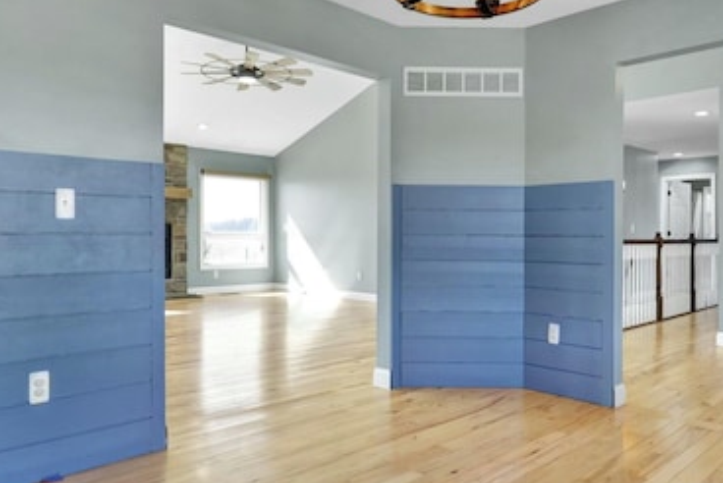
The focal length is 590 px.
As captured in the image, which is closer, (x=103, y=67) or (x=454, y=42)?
(x=103, y=67)

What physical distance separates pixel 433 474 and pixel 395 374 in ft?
5.01

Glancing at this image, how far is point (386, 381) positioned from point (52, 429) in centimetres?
214

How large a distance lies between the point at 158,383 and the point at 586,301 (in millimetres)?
2616

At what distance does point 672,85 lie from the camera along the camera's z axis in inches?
235

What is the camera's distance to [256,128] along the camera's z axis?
1052cm

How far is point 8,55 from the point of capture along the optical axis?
257cm

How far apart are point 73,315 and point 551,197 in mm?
2944

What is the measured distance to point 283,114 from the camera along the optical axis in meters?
10.1

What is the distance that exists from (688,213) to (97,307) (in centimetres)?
1188

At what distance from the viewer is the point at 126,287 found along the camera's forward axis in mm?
2941

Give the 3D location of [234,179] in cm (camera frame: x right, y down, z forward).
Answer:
(-241, -121, 1155)

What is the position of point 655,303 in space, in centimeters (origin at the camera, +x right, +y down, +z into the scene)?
(355, 74, 689)

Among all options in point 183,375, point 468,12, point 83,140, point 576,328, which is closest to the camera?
point 468,12

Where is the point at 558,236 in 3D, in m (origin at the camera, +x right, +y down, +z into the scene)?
(1.35, -0.04, 3.92)

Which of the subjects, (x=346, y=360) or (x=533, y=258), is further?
(x=346, y=360)

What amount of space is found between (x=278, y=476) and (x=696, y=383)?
317cm

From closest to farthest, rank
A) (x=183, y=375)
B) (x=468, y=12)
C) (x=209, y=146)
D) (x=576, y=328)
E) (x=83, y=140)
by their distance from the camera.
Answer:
(x=468, y=12)
(x=83, y=140)
(x=576, y=328)
(x=183, y=375)
(x=209, y=146)

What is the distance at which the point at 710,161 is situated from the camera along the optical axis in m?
10.4

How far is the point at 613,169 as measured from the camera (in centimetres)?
367

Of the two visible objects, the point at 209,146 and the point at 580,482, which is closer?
the point at 580,482

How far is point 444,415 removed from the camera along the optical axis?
3.55m

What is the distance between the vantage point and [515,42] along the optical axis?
415cm
